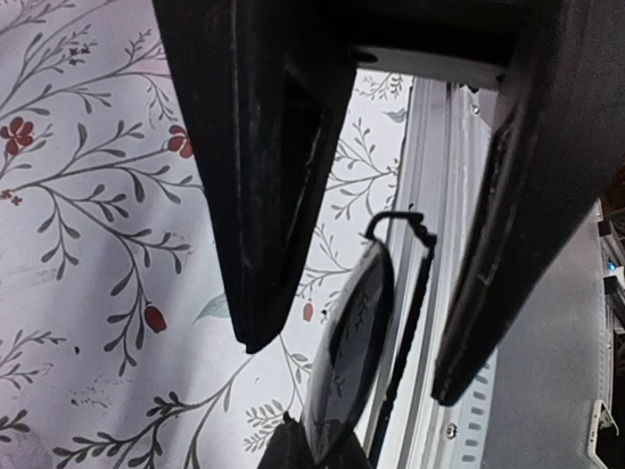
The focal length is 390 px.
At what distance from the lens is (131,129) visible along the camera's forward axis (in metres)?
0.15

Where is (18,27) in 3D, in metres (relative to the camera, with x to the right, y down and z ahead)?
(-0.132, -0.094, 0.123)

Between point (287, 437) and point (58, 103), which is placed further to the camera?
point (58, 103)

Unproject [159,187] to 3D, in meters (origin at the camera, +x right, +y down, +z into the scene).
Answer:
(-0.062, -0.019, 0.150)

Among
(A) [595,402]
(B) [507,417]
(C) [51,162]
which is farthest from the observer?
(A) [595,402]

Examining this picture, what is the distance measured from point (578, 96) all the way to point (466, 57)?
1.68 inches

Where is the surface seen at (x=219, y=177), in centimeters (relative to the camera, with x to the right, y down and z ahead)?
(-1.6, -1.0, 6.5)

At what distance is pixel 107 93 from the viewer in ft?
0.47

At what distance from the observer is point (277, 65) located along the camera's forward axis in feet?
0.21

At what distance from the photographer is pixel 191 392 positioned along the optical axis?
0.14m

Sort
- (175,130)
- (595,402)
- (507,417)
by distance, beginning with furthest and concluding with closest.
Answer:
(595,402), (507,417), (175,130)

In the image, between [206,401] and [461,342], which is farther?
[206,401]

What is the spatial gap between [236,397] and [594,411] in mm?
492

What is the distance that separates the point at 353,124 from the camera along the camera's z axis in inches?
8.97

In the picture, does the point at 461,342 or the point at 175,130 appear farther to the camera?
the point at 175,130

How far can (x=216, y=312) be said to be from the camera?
0.495 feet

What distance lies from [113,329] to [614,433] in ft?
2.18

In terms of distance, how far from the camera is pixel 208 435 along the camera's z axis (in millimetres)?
134

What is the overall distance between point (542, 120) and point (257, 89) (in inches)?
1.70

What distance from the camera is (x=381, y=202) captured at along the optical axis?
0.737 ft

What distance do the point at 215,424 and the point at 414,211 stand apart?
17.1 cm

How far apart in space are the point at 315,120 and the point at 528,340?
303 mm

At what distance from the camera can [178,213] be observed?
0.15 metres
